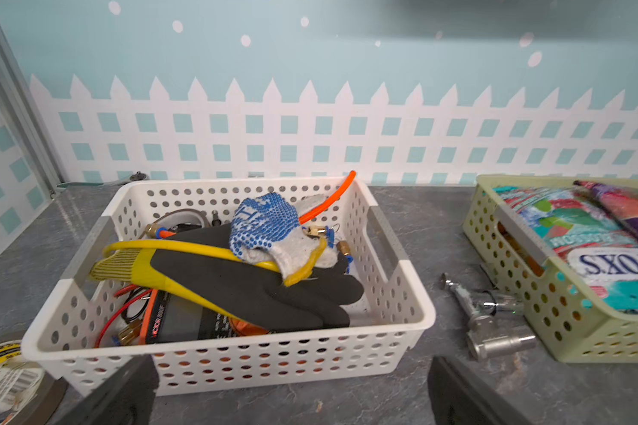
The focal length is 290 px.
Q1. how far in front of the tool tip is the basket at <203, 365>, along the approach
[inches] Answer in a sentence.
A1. The forward distance from the fingertips along the tool axis to the basket at <203, 365> is 3.3in.

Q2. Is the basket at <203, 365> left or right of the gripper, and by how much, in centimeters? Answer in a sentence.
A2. Taken left-right from the claw, the basket at <203, 365> is located 6.3cm left.

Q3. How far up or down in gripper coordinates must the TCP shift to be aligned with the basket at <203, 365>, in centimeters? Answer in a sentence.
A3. For the arm to point straight at the basket at <203, 365>, its up/down shift in the tool frame is 10.7cm down.

